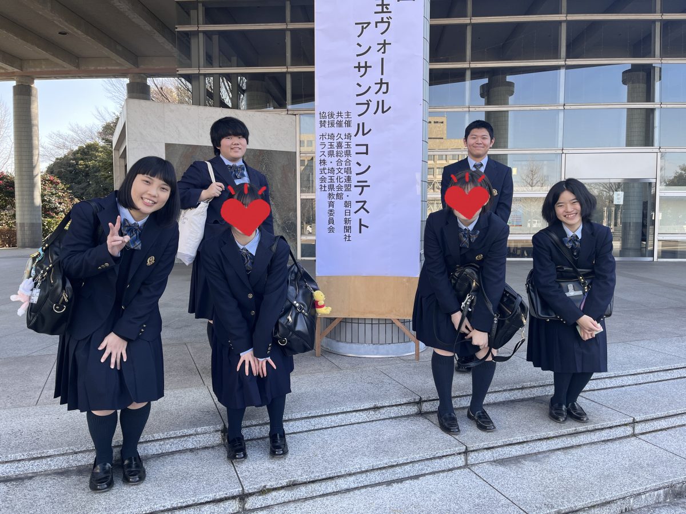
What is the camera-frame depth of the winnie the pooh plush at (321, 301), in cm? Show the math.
Edges: (319, 290), (324, 315)
True size across the view ≈ 12.9 cm
Apparent size = √((324 − 319)² + (315 − 290)²) = 25 px
Focal length ≈ 520 px
Depth = focal length × true size ÷ apparent size = 520 × 12.9 ÷ 25 = 268.3 cm
